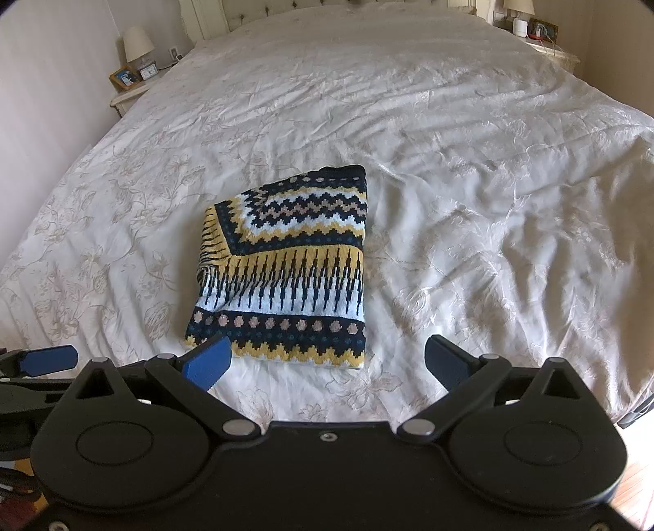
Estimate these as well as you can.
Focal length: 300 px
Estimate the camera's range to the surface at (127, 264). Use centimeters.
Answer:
Roughly 42.6 cm from the viewpoint.
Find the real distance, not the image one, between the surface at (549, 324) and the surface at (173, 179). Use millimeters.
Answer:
About 681 mm.
